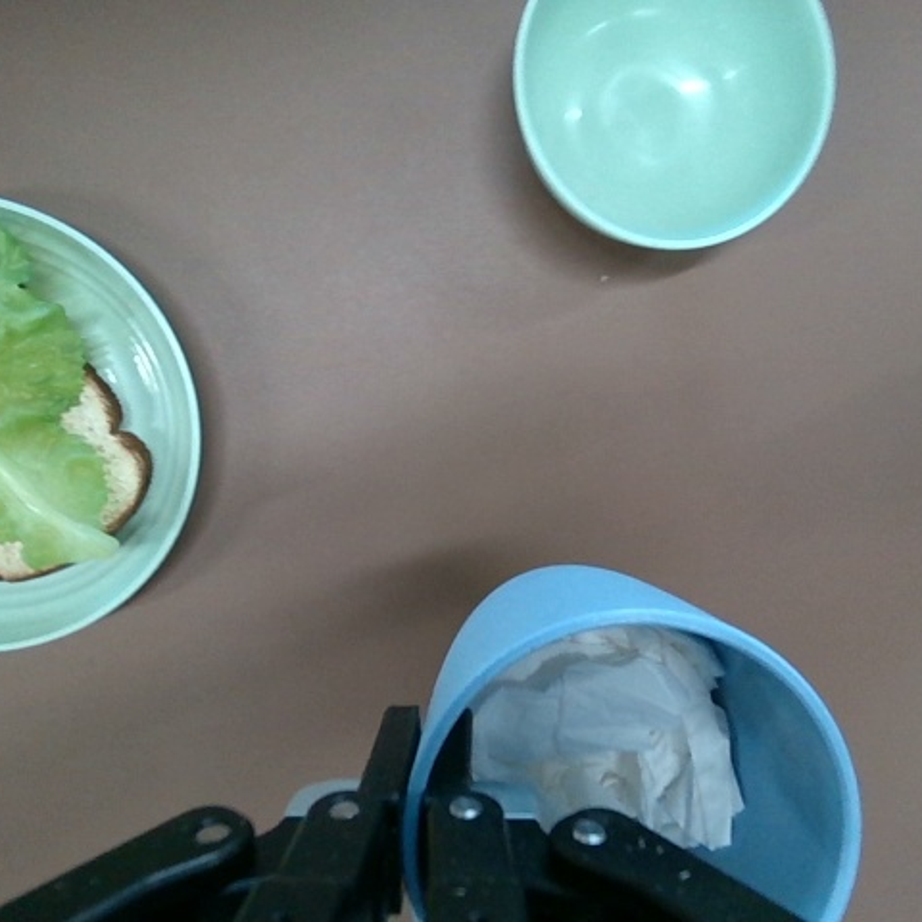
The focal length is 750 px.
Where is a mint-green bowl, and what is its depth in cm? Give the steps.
Pixel: (671, 116)
Opposite edges: (519, 124), (828, 124)
Span in pixels = 828 - 519 = 309 px
True span ≈ 13.1 cm
Depth = focal length × true span / span in pixels = 750 × 13.1 / 309 = 31.8 cm
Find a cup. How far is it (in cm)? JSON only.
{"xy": [796, 846], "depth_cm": 14.8}
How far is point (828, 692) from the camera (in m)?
0.407
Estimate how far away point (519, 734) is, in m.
0.172
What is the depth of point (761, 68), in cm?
32.6
